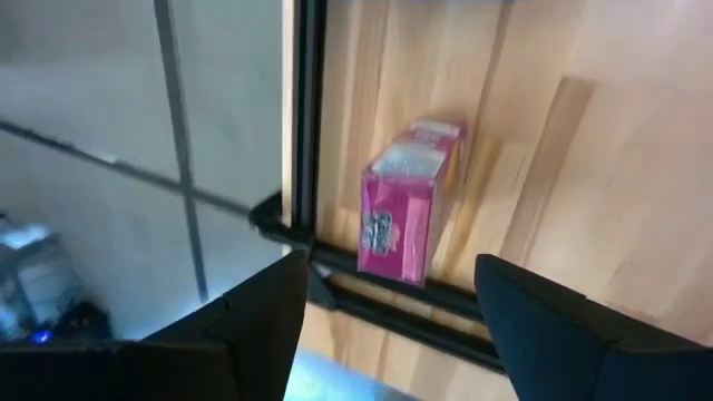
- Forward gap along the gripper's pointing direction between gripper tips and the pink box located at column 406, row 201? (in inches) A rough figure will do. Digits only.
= 3
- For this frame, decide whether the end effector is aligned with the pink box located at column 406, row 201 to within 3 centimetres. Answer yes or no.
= yes
